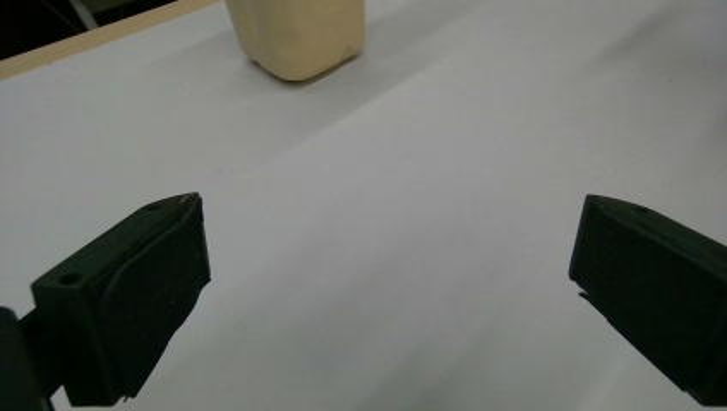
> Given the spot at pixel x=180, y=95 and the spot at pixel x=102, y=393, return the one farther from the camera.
The spot at pixel x=180, y=95.
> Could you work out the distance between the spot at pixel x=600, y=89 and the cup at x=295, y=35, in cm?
21.2 cm.
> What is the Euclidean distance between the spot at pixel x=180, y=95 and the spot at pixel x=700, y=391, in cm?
31.1 cm.
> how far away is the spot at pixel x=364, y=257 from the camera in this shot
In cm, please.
18.1 cm.
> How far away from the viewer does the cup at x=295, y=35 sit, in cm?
24.4 cm.
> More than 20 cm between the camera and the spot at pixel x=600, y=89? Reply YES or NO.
YES.
